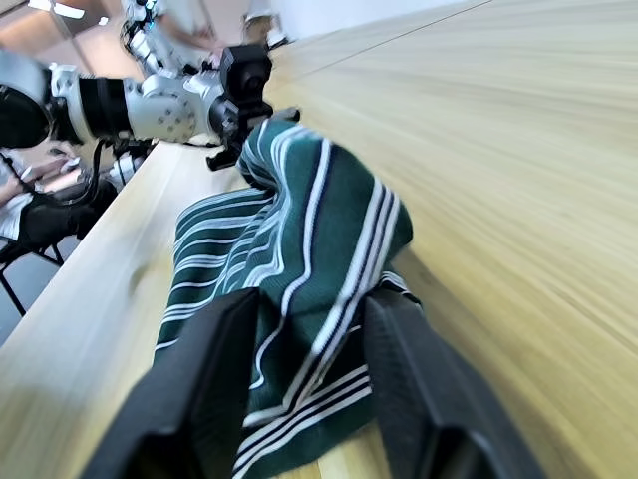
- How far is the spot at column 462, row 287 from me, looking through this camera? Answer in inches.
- The z-distance from the camera to the spot at column 462, row 287 is 5.9 in.
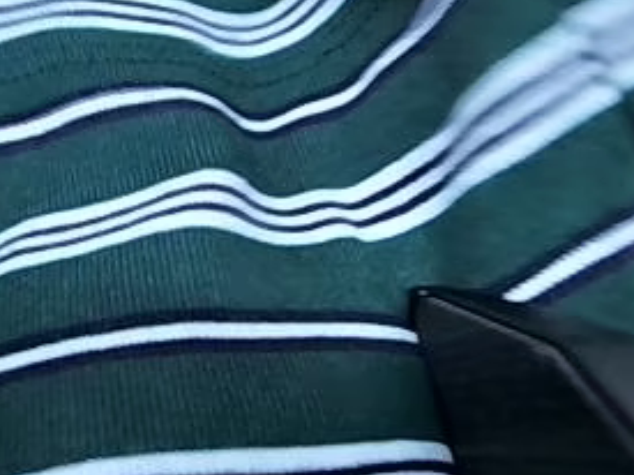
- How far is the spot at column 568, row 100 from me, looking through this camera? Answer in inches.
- The z-distance from the camera to the spot at column 568, row 100 is 4.1 in.
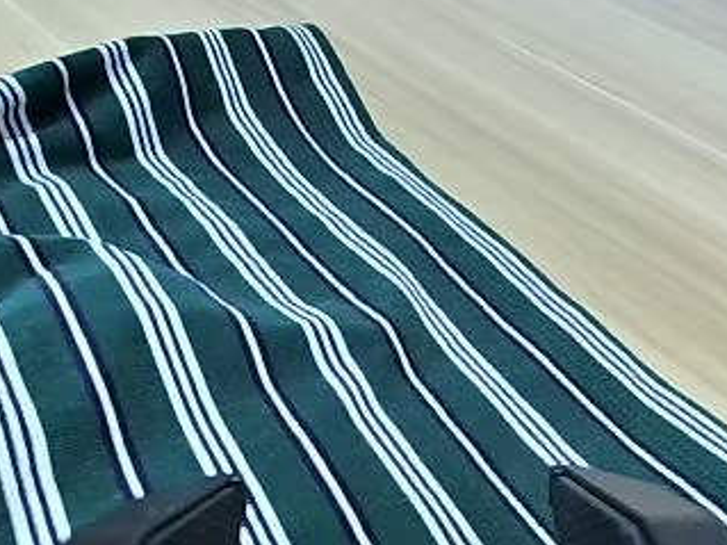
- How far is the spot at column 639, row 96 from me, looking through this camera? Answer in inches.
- The z-distance from the camera to the spot at column 639, row 96 is 12.5 in.
